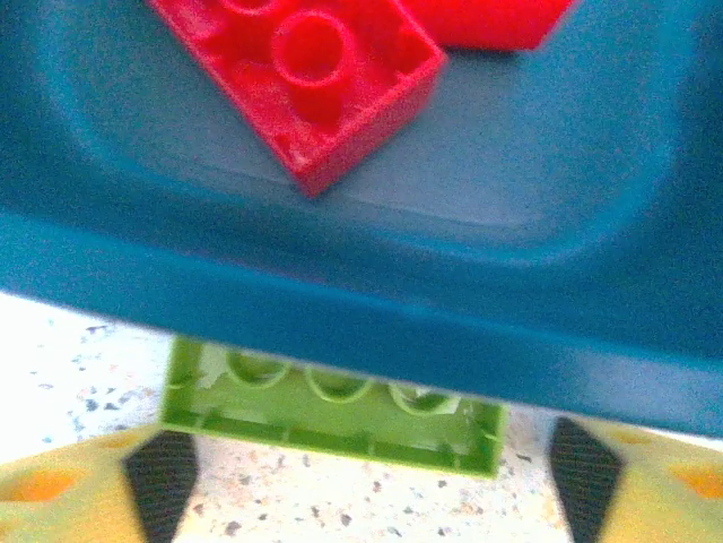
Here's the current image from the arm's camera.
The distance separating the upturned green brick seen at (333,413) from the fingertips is 0.01 m.
